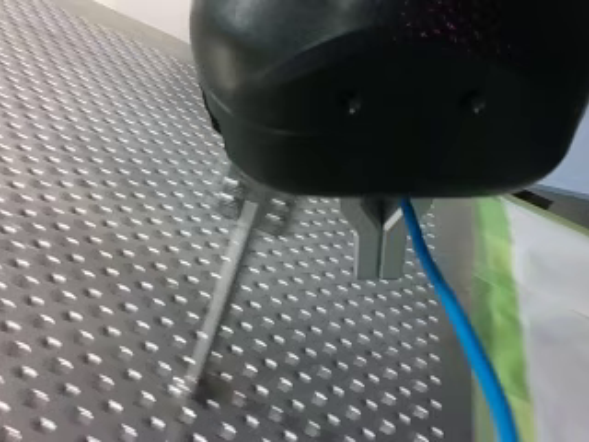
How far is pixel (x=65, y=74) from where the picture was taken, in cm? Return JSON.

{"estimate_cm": 50.1}

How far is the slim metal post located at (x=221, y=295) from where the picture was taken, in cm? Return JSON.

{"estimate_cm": 24.5}

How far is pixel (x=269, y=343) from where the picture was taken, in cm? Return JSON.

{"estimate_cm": 31.9}

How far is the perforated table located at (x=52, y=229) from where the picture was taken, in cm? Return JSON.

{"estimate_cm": 33.8}

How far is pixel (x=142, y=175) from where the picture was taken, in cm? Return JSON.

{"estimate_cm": 41.6}

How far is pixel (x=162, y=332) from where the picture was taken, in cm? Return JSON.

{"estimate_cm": 30.0}

